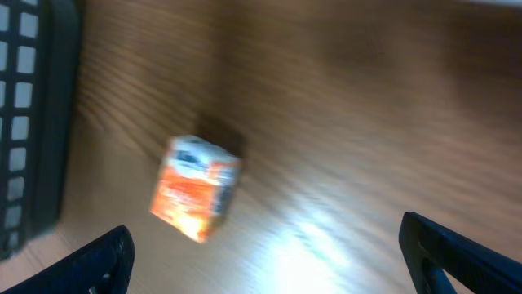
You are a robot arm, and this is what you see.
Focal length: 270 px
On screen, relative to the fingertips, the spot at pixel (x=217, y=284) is lower.
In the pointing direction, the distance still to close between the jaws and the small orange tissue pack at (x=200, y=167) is 11 cm.
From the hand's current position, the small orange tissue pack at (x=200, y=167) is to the left.
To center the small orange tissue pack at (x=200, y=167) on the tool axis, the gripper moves 5 cm left and 3 cm down.
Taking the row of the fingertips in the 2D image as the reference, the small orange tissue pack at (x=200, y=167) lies above it.
